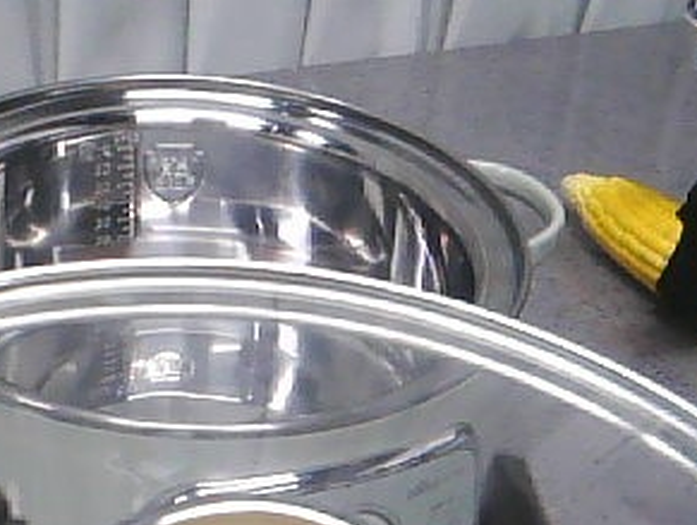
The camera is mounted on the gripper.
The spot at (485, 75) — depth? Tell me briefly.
Roughly 91.4 cm.

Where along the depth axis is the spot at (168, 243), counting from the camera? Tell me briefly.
About 52.2 cm from the camera.

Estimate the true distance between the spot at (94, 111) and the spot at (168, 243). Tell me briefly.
6.8 cm or so.

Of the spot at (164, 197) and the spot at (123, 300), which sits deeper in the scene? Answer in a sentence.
That's the spot at (164, 197).

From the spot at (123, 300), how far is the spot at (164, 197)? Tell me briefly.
Around 32.6 cm.

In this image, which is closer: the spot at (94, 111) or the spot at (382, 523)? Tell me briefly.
Going with the spot at (382, 523).

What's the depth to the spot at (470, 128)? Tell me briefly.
83.2 cm or so.

